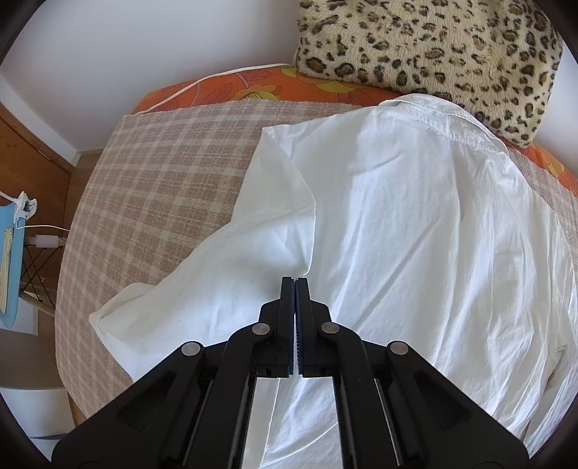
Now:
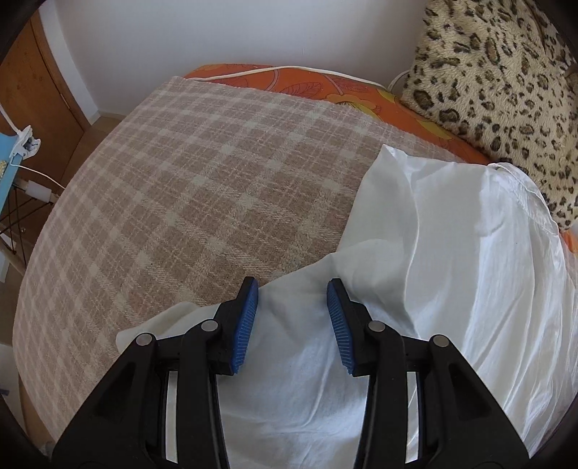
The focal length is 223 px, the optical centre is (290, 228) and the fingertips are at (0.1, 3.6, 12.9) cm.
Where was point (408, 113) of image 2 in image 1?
[307, 81]
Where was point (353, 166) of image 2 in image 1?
[246, 151]
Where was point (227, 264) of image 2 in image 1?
[172, 245]
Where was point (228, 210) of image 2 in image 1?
[168, 210]
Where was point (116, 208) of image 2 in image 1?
[108, 231]
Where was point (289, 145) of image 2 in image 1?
[202, 151]
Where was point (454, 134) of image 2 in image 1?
[358, 83]
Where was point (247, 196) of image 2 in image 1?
[178, 197]
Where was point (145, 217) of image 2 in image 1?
[125, 230]
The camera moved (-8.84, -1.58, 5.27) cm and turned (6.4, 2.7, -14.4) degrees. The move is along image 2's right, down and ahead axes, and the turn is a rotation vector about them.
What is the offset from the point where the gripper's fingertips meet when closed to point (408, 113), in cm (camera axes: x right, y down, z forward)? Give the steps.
Same point in image 1: (307, 81)
Lens distortion: too large to triangulate
Depth ≈ 21.5 cm
Right of the camera ≈ 14.2 cm
Down from the camera ≈ -13.9 cm
Offset = (right, down, depth) - fingertips = (14.2, -13.9, 21.5) - (0.1, 3.6, 12.9) = (14.1, -17.5, 8.6) cm
Is that point where the fingertips would close? no
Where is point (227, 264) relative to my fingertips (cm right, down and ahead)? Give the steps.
Same point in image 1: (172, 245)
Lens distortion: too large to triangulate
Depth ≈ 13.7 cm
Right of the camera ≈ -4.1 cm
Down from the camera ≈ 2.3 cm
Offset = (right, down, depth) - fingertips = (-4.1, 2.3, 13.7) - (0.1, 3.6, 12.9) = (-4.2, -1.3, 0.8) cm
Is that point where the fingertips would close? maybe
